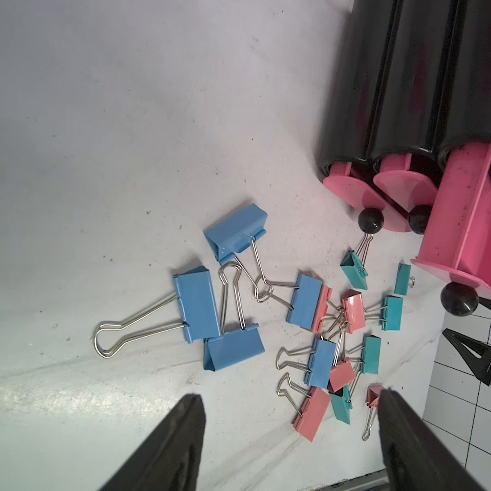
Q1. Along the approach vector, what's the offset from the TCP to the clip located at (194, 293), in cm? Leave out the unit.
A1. 10.6

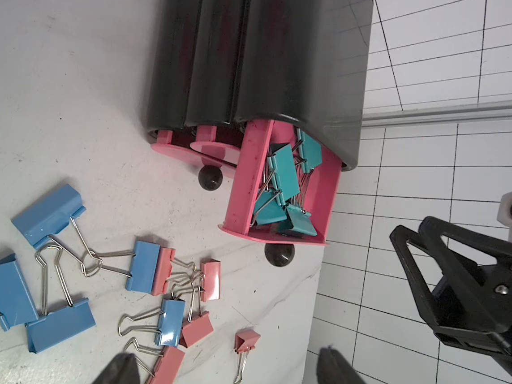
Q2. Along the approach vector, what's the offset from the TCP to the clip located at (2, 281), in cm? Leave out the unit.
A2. 11.4

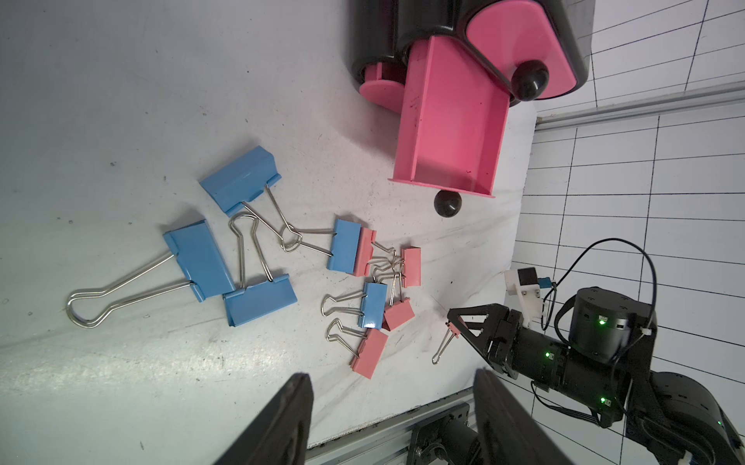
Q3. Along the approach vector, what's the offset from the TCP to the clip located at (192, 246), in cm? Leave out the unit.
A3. 9.3

